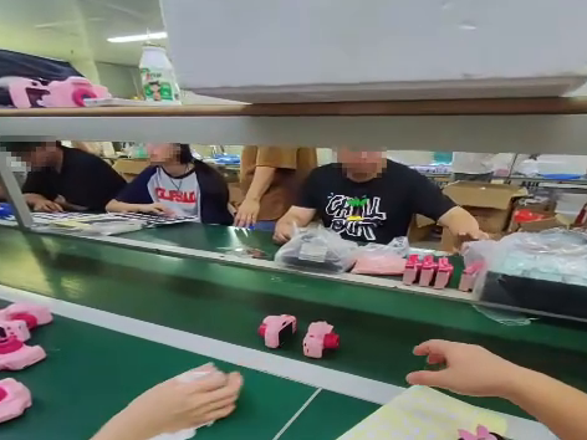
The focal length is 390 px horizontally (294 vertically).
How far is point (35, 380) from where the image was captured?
59.0 cm

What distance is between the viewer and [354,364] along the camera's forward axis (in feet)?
4.477

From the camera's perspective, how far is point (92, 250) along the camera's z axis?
1609 millimetres

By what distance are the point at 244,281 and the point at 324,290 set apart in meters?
0.270

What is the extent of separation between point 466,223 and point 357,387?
3.284 ft

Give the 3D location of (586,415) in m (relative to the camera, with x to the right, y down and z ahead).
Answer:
(0.213, 0.182, 0.223)

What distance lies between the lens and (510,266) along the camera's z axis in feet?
2.646

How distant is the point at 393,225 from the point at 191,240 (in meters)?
1.023

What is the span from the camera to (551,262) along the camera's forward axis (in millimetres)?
798

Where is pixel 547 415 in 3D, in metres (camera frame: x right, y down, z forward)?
(0.205, 0.204, 0.253)

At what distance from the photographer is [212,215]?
2.014 metres

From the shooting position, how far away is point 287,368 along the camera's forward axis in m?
0.563

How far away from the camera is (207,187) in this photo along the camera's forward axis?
2.043 meters

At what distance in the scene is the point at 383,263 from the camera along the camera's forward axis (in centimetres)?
102.8

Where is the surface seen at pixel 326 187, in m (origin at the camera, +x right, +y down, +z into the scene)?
(0.143, -0.161, 1.658)
